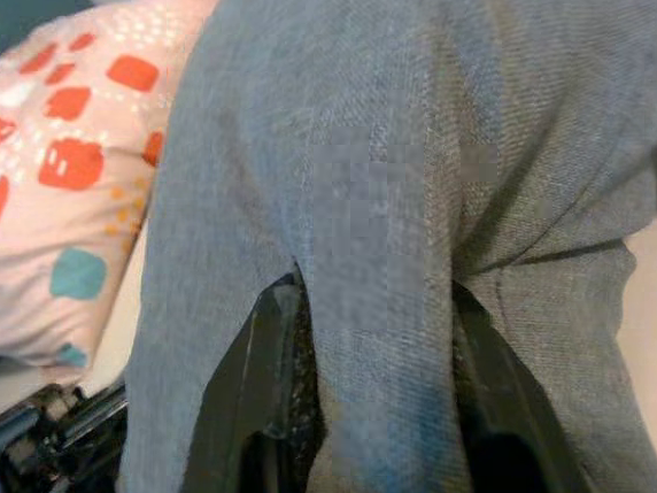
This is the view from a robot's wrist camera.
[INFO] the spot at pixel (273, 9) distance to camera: 0.13 m.
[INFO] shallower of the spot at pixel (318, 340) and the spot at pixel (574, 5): The spot at pixel (318, 340).
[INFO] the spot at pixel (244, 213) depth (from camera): 0.12 m.
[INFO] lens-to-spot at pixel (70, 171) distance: 0.47 m.
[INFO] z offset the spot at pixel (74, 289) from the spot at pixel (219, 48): 0.29 m.
